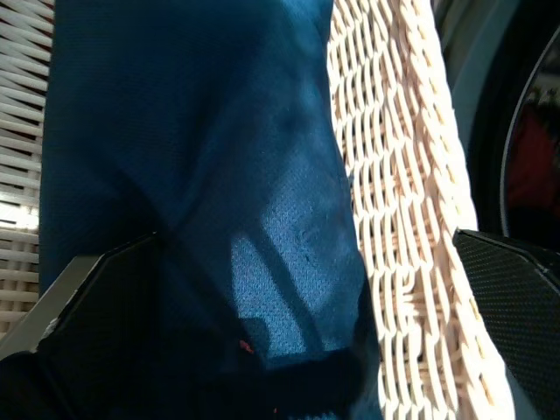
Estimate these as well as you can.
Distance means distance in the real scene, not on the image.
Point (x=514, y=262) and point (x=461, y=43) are 137 millimetres apart.
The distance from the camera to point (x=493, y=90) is 181 millimetres.
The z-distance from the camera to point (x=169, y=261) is 106 millimetres.
